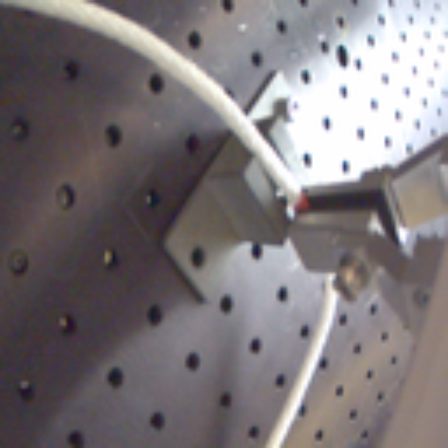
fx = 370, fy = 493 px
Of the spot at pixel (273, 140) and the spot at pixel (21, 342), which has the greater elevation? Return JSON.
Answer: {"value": "spot at pixel (273, 140)"}
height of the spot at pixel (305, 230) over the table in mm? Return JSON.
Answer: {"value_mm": 47}
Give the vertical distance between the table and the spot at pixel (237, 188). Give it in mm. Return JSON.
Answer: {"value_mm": 22}
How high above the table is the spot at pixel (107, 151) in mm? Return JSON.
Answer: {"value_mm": 0}
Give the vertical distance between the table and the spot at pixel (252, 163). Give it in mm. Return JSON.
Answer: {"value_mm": 29}
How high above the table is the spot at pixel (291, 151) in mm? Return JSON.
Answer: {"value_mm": 29}
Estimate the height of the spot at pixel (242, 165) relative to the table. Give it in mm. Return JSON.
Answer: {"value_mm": 25}
